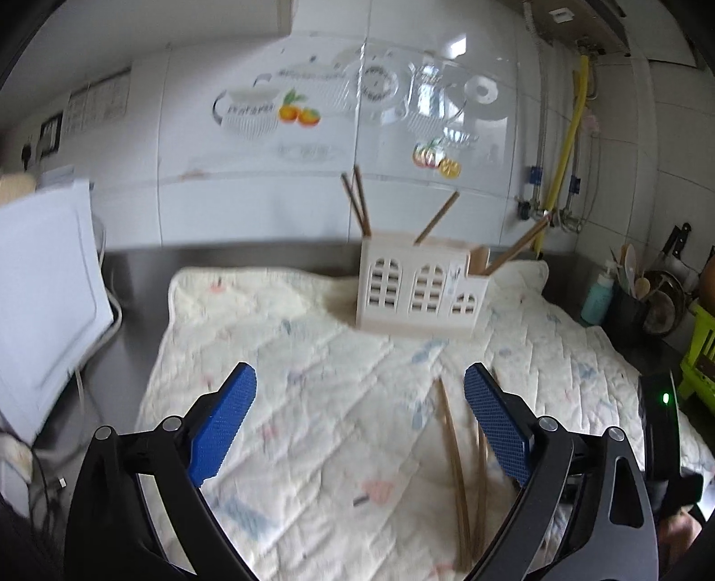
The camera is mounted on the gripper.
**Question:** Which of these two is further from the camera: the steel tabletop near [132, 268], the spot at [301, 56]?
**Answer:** the steel tabletop near [132, 268]

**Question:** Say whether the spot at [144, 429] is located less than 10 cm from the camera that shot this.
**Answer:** no

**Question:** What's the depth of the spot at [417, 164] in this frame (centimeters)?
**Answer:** 43.2 cm

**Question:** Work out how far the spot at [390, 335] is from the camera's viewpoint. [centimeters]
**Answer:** 41.1 cm

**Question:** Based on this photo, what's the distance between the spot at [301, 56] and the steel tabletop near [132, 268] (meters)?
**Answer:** 0.453 m

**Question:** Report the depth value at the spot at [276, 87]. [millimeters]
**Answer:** 327 mm

